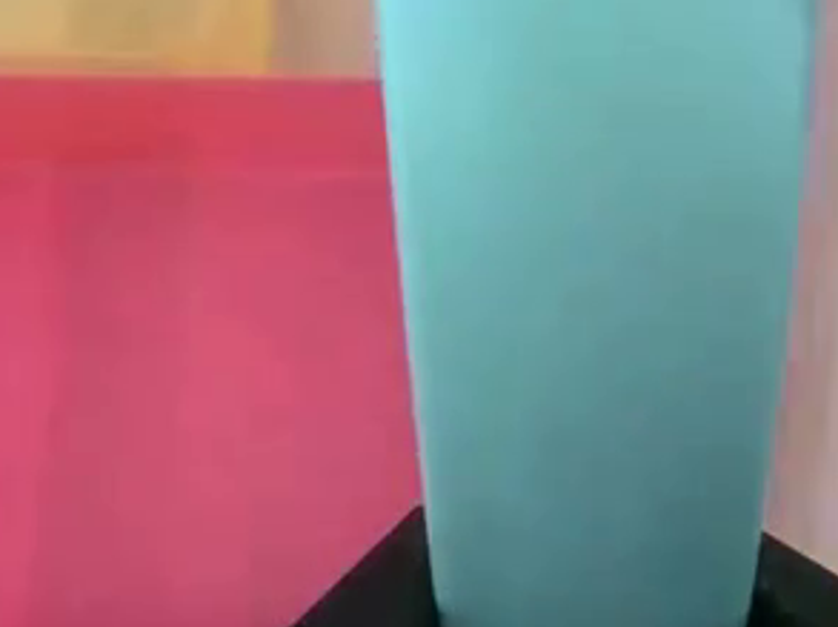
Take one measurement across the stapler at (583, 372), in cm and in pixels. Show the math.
Actual size ≈ 2.9 cm
Edges: (413, 372), (782, 372)
Apparent size = 782 − 413 = 369 px
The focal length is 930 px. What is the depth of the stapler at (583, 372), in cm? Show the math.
Distance from the camera = focal length × actual size ÷ apparent size = 930 × 2.9 ÷ 369 = 7.3 cm
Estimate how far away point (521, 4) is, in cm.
6.2
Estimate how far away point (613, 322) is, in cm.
7.1
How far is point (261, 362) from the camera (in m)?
0.306
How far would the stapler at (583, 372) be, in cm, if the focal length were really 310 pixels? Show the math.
Distance from the camera = focal length × actual size ÷ apparent size = 310 × 2.9 ÷ 369 = 2.4 cm
